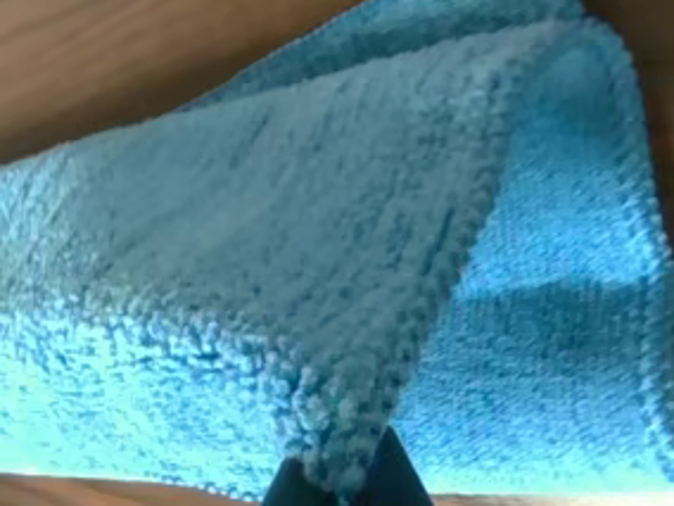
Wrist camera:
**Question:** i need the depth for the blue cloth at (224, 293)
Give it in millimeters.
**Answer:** 111

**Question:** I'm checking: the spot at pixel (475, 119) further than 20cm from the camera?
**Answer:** no

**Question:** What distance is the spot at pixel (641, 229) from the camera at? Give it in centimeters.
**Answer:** 12.5

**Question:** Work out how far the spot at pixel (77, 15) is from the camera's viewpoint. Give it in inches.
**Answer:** 8.9

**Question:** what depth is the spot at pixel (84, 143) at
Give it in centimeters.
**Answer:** 18.2

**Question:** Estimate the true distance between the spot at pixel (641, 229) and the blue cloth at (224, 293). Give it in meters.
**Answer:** 0.068

